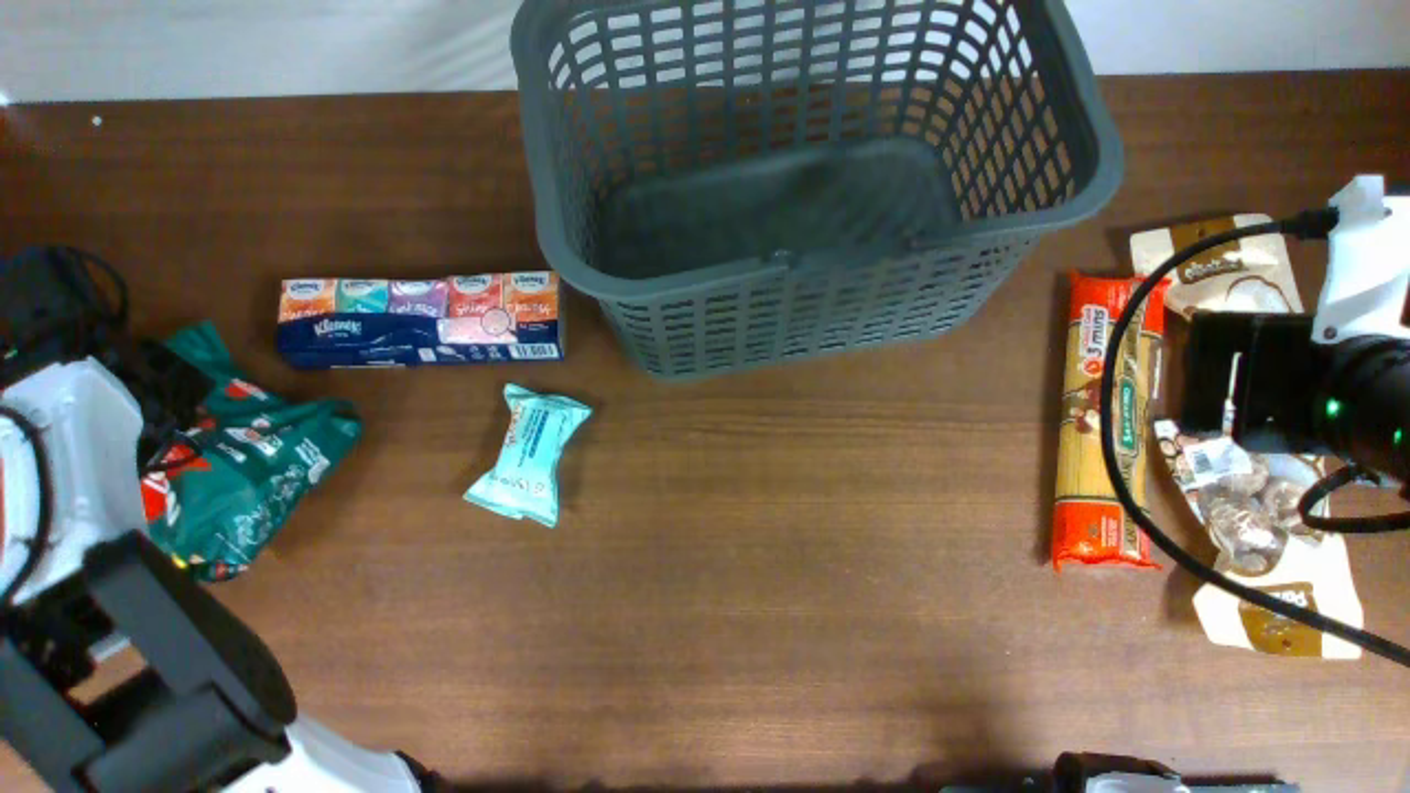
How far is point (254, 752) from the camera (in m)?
0.500
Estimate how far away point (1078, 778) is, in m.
0.690
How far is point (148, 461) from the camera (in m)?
0.769
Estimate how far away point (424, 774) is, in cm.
72.2
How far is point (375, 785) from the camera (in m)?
0.640
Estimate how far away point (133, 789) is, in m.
0.469
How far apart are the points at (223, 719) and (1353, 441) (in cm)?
52.2
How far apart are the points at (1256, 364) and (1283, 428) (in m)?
0.035
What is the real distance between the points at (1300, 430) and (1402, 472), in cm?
12.7
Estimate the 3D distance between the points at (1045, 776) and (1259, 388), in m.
0.357
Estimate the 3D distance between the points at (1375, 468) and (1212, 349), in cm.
11.4
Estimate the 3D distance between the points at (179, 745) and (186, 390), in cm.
38.9
